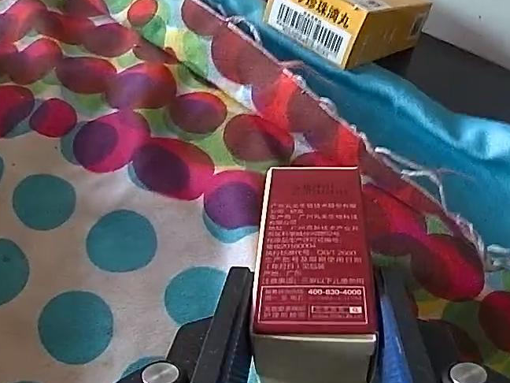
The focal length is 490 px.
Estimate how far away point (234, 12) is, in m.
0.234
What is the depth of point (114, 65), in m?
0.212
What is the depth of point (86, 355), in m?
0.120
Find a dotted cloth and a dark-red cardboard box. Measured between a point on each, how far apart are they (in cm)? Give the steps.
Dotted cloth: pixel (1, 255), depth ≈ 13.4 cm
Dark-red cardboard box: pixel (312, 255), depth ≈ 12.0 cm
Gap in the image plane ≈ 10.3 cm
Depth gap = 13.4 − 12.0 = 1.4 cm
Straight-line distance = √(gap in the image plane² + depth gap²) = √(10.3² + 1.4²) = 10.4 cm
